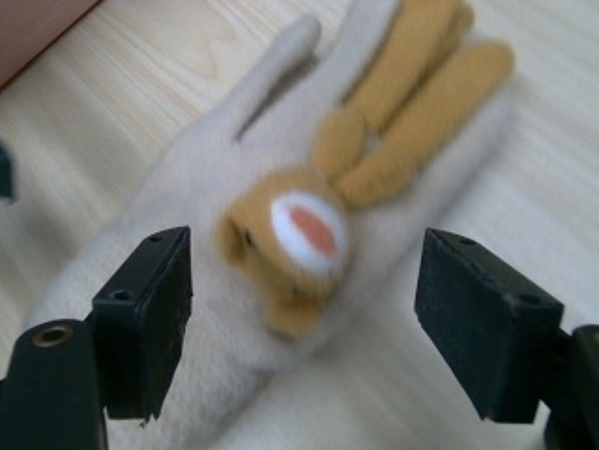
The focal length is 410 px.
What's the camera depth reading for the surface at 483,310?

Depth: 77 mm.

What's the z-distance of the surface at 326,404 from the camera?

Roughly 147 mm.

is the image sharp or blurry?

It's fairly soft and blurry overall, especially on the fabric.

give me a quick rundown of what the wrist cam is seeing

A light grey or cream fabric glove lies diagonally on a pale wood-grain surface, with a tan animal face and two tan fingers on it. Black gripper jaws come in from the left and right edges. There's also a bit of something reddish-brown in the top left corner.

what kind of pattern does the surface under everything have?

Pale wood grain

